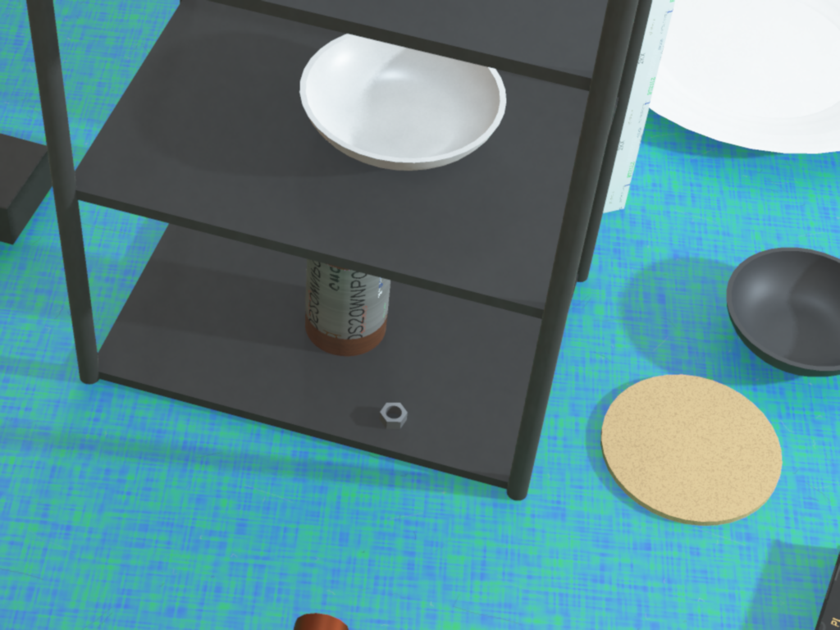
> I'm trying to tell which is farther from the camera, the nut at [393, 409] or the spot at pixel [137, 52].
the spot at pixel [137, 52]
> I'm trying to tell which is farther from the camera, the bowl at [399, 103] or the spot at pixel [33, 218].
the spot at pixel [33, 218]
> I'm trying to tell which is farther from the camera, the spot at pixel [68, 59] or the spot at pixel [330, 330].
the spot at pixel [68, 59]
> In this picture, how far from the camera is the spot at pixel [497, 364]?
approximately 0.870m
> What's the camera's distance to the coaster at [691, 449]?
approximately 0.844m
